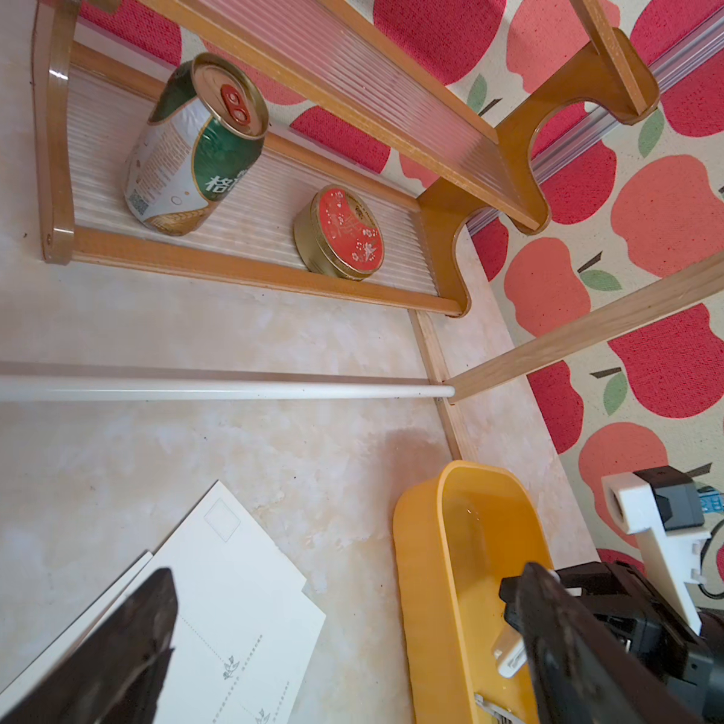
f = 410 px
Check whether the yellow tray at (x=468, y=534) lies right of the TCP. yes
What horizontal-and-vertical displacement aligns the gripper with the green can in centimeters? left: 8.3 cm and up: 8.8 cm
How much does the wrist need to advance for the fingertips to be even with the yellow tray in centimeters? 23.5 cm
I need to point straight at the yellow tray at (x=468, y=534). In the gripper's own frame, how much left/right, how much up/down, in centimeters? right: 13.1 cm and down: 25.9 cm
